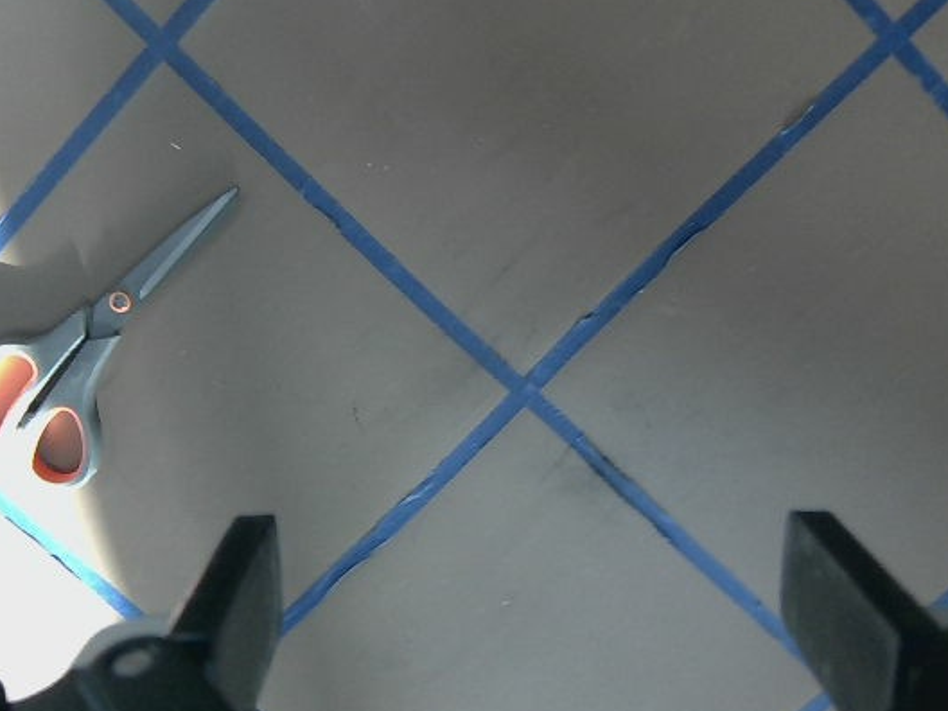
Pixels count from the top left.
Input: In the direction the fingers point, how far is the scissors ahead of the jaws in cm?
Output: 24.8 centimetres.
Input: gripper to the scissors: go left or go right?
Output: Left.
